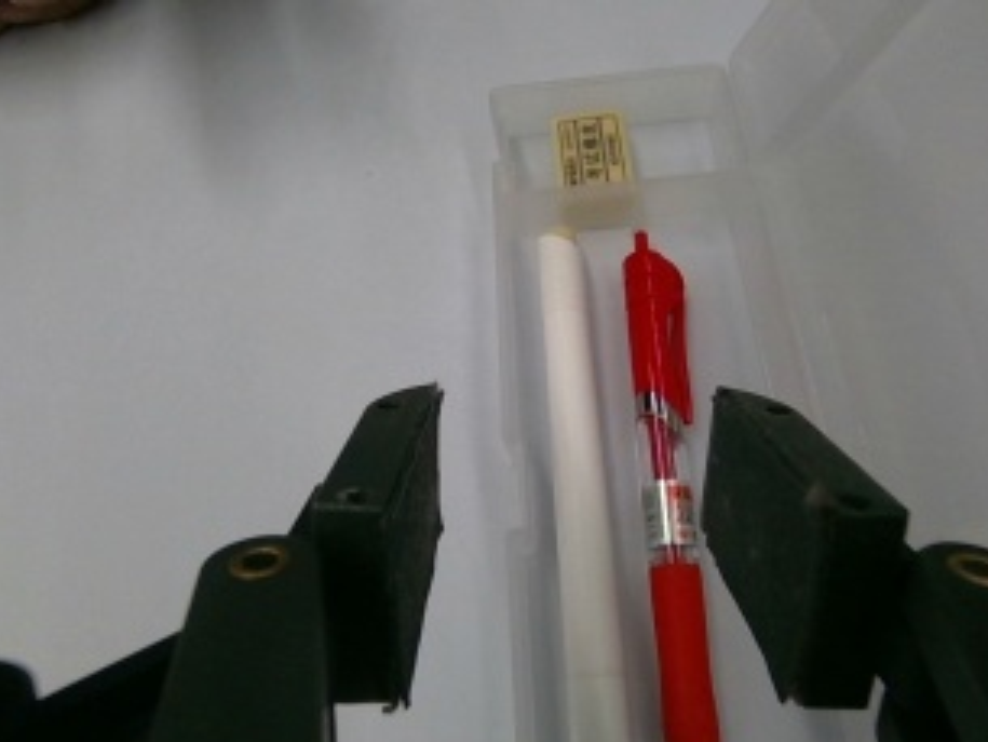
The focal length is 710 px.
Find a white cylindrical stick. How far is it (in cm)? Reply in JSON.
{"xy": [594, 656], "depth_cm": 15.8}
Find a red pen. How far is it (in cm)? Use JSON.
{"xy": [655, 289], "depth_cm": 19.0}
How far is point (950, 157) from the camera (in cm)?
13.6
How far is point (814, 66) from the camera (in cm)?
17.6
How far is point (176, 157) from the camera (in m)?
0.246
